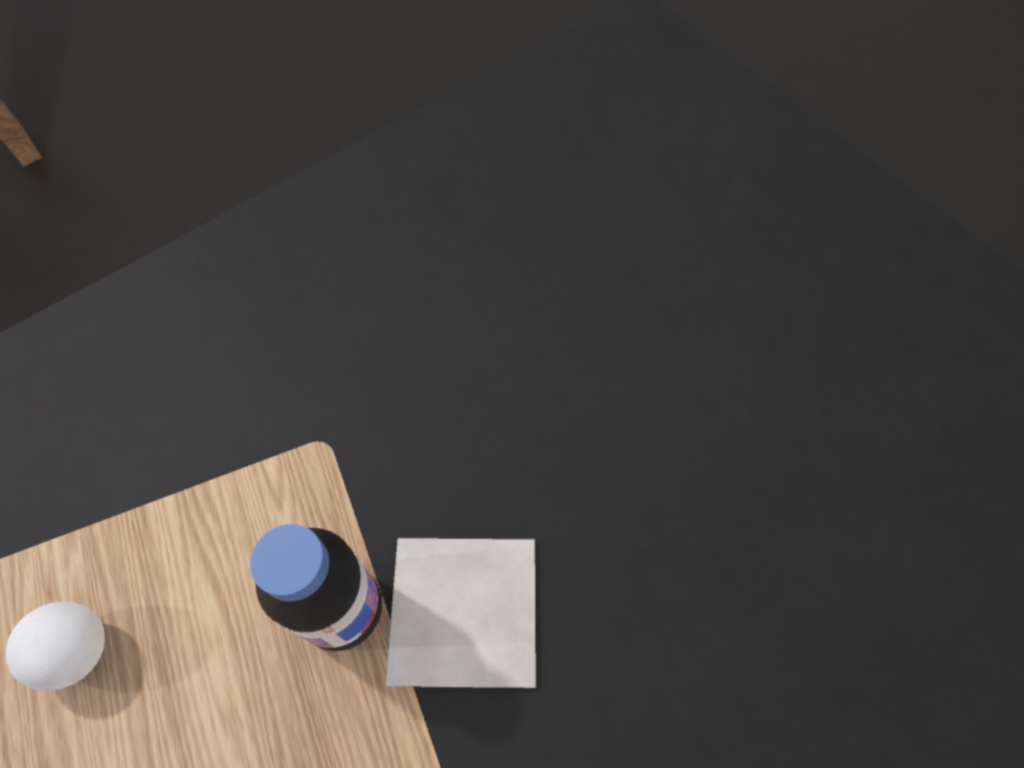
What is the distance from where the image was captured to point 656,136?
1.860ft

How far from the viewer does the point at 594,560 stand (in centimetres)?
41.5

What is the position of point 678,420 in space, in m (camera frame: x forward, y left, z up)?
(0.456, -0.104, -0.023)

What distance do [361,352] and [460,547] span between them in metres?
0.15

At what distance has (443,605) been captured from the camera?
0.40m

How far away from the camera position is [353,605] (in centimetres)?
34.1

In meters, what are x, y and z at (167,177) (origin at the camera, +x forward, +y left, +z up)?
(1.574, 0.746, 0.447)

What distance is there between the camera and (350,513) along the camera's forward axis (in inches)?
16.80

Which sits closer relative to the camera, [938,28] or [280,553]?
[280,553]

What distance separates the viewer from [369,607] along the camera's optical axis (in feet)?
1.21

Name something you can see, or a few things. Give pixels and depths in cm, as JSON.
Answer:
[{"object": "tile", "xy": [463, 614], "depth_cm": 39.8}]

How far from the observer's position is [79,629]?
364 millimetres

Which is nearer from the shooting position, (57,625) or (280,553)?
(280,553)

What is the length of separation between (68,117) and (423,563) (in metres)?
1.72

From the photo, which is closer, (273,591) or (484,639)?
(273,591)

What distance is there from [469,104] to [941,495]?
436mm

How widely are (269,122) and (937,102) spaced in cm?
153.8

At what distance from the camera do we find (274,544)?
30.7cm
